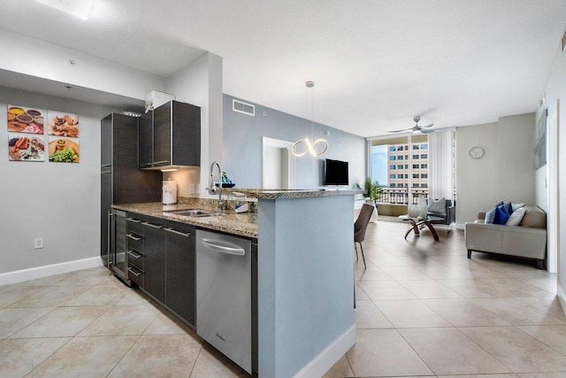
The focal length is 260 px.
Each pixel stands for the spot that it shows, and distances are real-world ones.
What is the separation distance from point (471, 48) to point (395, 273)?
9.13 ft

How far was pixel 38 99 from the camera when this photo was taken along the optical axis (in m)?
3.14

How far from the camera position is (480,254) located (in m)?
4.33

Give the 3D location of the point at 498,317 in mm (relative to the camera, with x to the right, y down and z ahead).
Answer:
(1867, 1112, 2256)

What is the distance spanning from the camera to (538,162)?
4.59 meters

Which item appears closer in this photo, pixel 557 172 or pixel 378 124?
pixel 557 172

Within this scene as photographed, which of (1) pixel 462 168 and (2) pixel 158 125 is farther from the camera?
(1) pixel 462 168

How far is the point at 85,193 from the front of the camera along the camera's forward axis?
352cm

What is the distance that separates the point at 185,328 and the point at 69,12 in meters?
2.88

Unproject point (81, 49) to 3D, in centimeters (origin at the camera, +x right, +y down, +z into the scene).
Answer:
(-227, -157, 293)

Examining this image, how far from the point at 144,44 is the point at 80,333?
112 inches

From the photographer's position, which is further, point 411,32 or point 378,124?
point 378,124

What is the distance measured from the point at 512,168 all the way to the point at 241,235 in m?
6.64

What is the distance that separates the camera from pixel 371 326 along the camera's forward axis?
2.12 meters

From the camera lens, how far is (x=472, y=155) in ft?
22.1

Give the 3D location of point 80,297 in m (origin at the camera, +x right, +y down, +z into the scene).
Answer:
(-2.02, 1.09, 2.61)

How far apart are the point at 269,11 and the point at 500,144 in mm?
6066

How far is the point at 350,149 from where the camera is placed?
798 centimetres

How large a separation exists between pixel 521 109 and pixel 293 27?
17.7ft

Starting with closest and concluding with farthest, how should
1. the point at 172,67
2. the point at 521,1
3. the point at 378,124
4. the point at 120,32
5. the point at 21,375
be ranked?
the point at 21,375
the point at 521,1
the point at 120,32
the point at 172,67
the point at 378,124

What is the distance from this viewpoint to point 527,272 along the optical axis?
3451 millimetres

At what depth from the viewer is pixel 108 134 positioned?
3.38m

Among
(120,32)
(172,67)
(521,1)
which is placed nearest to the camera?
(521,1)
